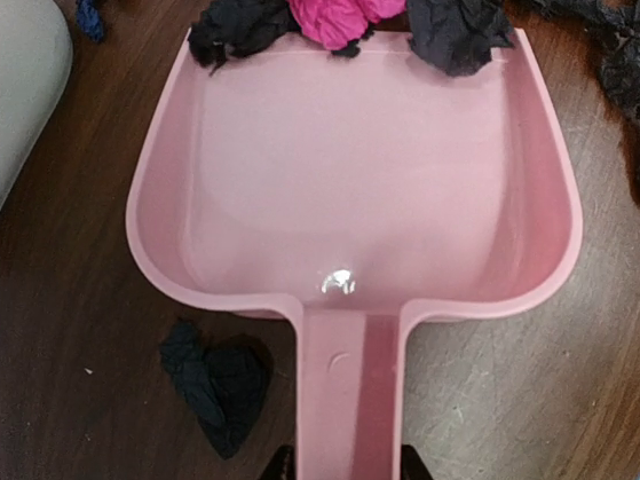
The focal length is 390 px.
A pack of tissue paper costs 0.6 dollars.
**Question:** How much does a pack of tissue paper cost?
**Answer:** A pack of tissue paper costs 0.6 dollars.

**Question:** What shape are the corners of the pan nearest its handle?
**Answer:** They are smoothly rounded.

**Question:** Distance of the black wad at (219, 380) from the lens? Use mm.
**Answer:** The depth of the black wad at (219, 380) is 143 mm.

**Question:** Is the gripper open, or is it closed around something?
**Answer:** It looks closed around the handle at the bottom of the photo.

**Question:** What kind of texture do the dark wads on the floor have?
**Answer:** Crumpled and wrinkled

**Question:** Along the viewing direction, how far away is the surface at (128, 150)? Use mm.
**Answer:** From the viewpoint of this photo, the surface at (128, 150) is 161 mm away.

